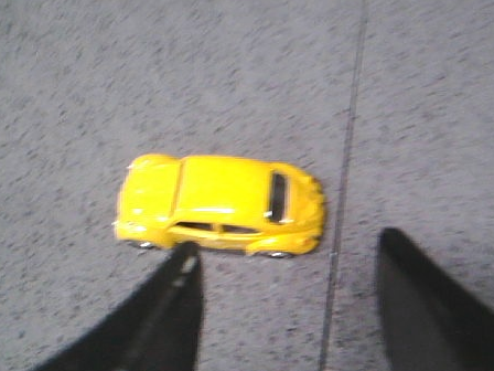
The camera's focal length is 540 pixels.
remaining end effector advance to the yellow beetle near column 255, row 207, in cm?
12.9cm.
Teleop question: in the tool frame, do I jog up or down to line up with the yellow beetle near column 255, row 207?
Down.
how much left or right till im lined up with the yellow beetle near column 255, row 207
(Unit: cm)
Left 1.8cm.
